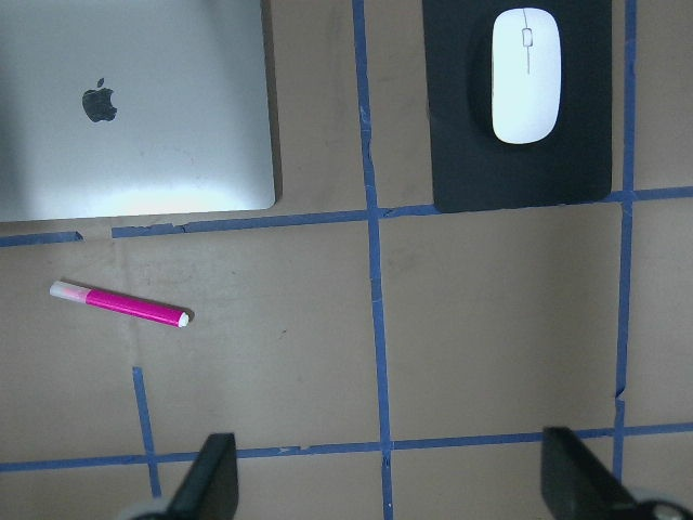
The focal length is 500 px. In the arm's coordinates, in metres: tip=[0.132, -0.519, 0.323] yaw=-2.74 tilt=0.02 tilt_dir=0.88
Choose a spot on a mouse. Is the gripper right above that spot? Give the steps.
Mouse: pixel (527, 73)
Where the gripper would land: (369, 278)
Offset right in the picture ≈ 0.138 m
Offset up in the picture ≈ 0.179 m
Picture right, in the arm's axes = (cos(yaw), sin(yaw)) = (cos(-2.74), sin(-2.74)) = (-0.920, -0.391)
Picture up, in the arm's axes = (-sin(yaw), cos(yaw)) = (0.391, -0.920)
Move = offset right * picture right + offset up * picture up = 0.138 * (-0.920, -0.391) + 0.179 * (0.391, -0.920) = (-0.057, -0.219) m
Goal = tip + move = (0.132, -0.519) + (-0.057, -0.219) = (0.075, -0.738) m
Length of the move = sqrt((-0.057)^2 + (-0.219)^2) = 0.226 m
Lined up (within 0.02 m)? 0.226 >= 0.02, so no
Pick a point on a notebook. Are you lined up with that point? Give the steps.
Notebook: pixel (131, 107)
Where the gripper would land: (369, 278)
Offset right in the picture ≈ -0.212 m
Offset up in the picture ≈ 0.163 m
Picture right, in the arm's axes = (cos(yaw), sin(yaw)) = (cos(-2.74), sin(-2.74)) = (-0.920, -0.391)
Picture up, in the arm's axes = (-sin(yaw), cos(yaw)) = (0.391, -0.920)
Move = offset right * picture right + offset up * picture up = -0.212 * (-0.920, -0.391) + 0.163 * (0.391, -0.920) = (0.259, -0.067) m
Goal = tip + move = (0.132, -0.519) + (0.259, -0.067) = (0.391, -0.586) m
Length of the move = sqrt(0.259^2 + (-0.067)^2) = 0.268 m
Lined up (within 0.02 m)? 0.268 >= 0.02, so no
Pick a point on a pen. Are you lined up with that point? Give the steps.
Pen: pixel (120, 304)
Where the gripper would land: (369, 278)
Offset right in the picture ≈ -0.241 m
Offset up in the picture ≈ -0.019 m
Picture right, in the arm's axes = (cos(yaw), sin(yaw)) = (cos(-2.74), sin(-2.74)) = (-0.920, -0.391)
Picture up, in the arm's axes = (-sin(yaw), cos(yaw)) = (0.391, -0.920)
Move = offset right * picture right + offset up * picture up = -0.241 * (-0.920, -0.391) + (-0.019) * (0.391, -0.920) = (0.214, 0.112) m
Goal = tip + move = (0.132, -0.519) + (0.214, 0.112) = (0.346, -0.407) m
Length of the move = sqrt(0.214^2 + 0.112^2) = 0.242 m
Lined up (within 0.02 m)? 0.242 >= 0.02, so no
